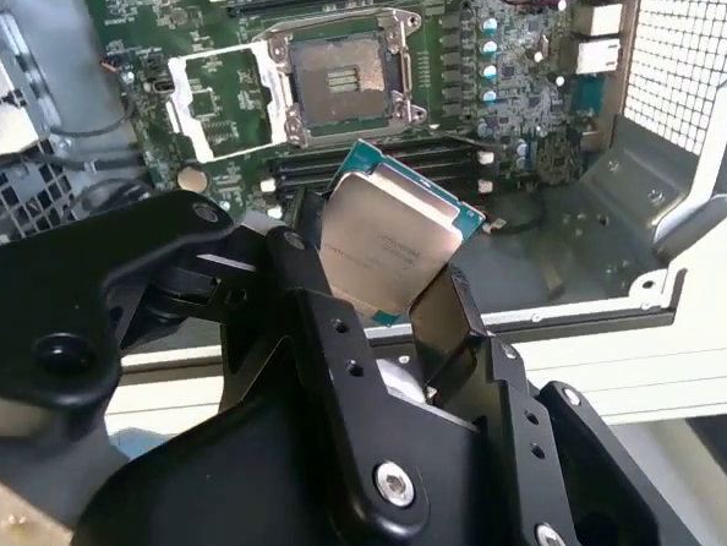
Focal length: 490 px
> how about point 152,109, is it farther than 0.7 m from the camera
nope
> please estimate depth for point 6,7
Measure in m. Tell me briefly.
Close to 0.296 m.
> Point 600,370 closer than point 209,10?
yep
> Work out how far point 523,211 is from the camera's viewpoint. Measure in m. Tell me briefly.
Depth: 0.322 m.
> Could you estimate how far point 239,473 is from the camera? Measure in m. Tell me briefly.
Somewhere near 0.063 m.
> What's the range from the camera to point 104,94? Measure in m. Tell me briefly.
Depth: 0.325 m.
